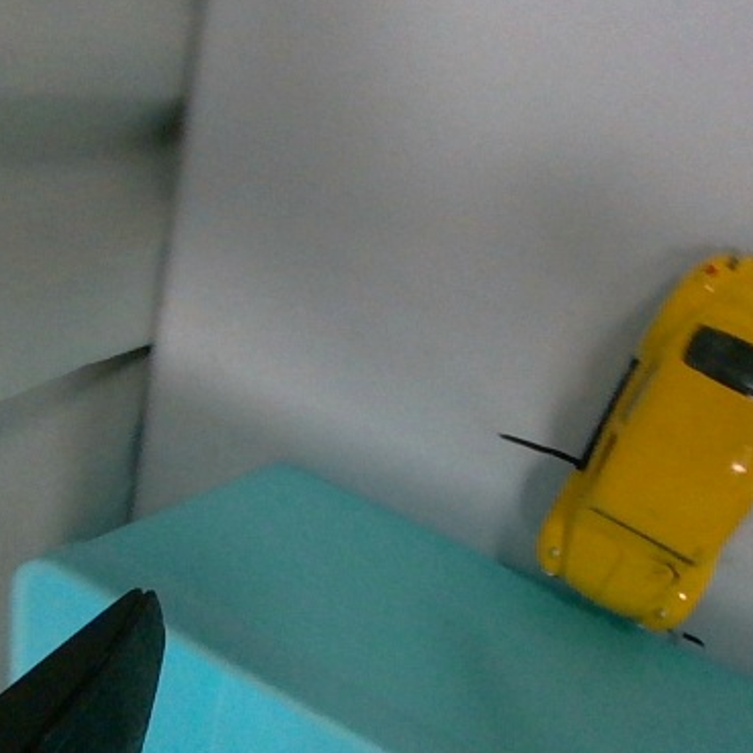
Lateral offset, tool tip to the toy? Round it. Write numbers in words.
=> Six centimetres right
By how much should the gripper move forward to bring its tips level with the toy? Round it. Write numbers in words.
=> Eight centimetres
